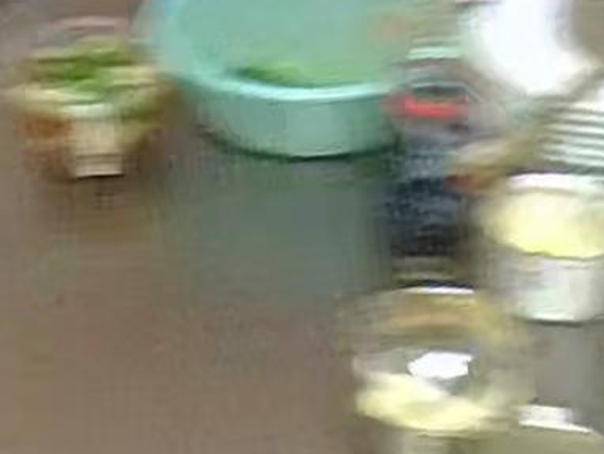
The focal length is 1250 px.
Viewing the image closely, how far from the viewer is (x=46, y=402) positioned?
1143mm

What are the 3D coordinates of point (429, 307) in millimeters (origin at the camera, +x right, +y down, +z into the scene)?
(81, 51, 799)

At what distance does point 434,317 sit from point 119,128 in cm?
37.4

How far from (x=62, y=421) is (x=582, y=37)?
578mm

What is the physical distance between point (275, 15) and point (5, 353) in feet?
1.306

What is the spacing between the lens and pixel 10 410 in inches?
45.21

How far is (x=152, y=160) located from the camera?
1068mm

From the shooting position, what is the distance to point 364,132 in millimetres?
1071

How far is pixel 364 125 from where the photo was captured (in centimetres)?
107.1

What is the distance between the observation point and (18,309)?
1156mm

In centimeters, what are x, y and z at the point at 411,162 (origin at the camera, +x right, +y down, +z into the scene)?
(7.7, -4.6, 87.7)

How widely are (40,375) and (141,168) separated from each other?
0.738ft

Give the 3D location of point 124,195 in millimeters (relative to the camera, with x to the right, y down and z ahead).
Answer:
(-154, -28, 1080)

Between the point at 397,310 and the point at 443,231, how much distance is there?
5.55 inches

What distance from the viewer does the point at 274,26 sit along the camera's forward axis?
3.737 ft

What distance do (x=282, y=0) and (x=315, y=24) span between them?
1.59 inches

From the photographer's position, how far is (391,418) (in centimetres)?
76.4

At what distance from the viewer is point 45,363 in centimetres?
114.5
